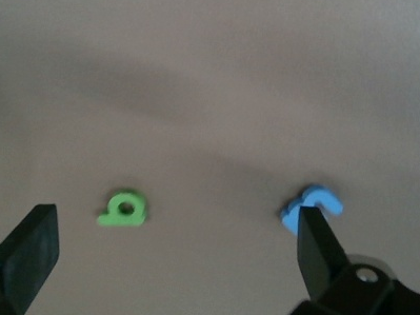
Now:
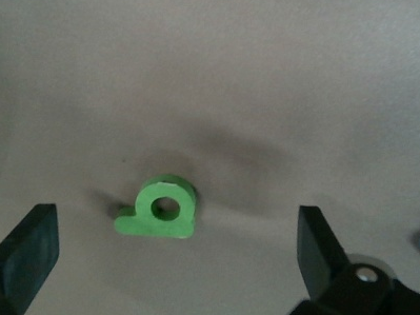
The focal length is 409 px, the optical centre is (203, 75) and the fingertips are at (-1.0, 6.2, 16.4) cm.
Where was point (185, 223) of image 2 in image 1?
[138, 216]
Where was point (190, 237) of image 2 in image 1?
[142, 224]
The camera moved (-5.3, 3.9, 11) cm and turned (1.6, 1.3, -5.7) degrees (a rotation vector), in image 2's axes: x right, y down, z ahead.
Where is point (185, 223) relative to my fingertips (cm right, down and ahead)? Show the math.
In image 1: (138, 216)
Lens distortion: small
With the camera's turn undone = (138, 216) rotated by (-1.6, -1.3, 5.7) degrees = (113, 222)
Disparity in x = 113 - 185 = -72 px
Pixels from centre = 113 - 203 = -90 px
Depth = (focal length * move right - pixels from centre * move ahead) / disparity = (409 * (-5.3) - (-90) * 11) / (-72) = (-2167.7 - (-990)) / (-72) = -1177.7 / (-72) = 16.4 cm
Right of the camera = (x - centre x) * depth / focal length = (185 - 203) * 16.4 / 409 = -0.7 cm
Down from the camera = (y - centre y) * depth / focal length = (223 - 75) * 16.4 / 409 = 5.9 cm
From the fingertips = (right, down, depth) - fingertips = (-0.7, 5.9, 16.4) - (-1.0, 6.2, 16.4) = (0.3, -0.3, 0.0) cm
Between the fingers? yes
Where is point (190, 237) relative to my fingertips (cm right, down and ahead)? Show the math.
In image 1: (142, 224)
Lens distortion: small
With the camera's turn undone = (142, 224) rotated by (-1.6, -1.3, 5.7) degrees = (116, 230)
Disparity in x = 116 - 190 = -74 px
Pixels from centre = 116 - 203 = -87 px
Depth = (focal length * move right - pixels from centre * move ahead) / disparity = (409 * (-5.3) - (-87) * 11) / (-74) = (-2167.7 - (-957)) / (-74) = -1210.7 / (-74) = 16.4 cm
Right of the camera = (x - centre x) * depth / focal length = (190 - 203) * 16.4 / 409 = -0.5 cm
Down from the camera = (y - centre y) * depth / focal length = (237 - 75) * 16.4 / 409 = 6.5 cm
From the fingertips = (right, down, depth) - fingertips = (-0.5, 6.5, 16.4) - (-1.0, 6.2, 16.4) = (0.5, 0.3, 0.0) cm
Between the fingers? yes
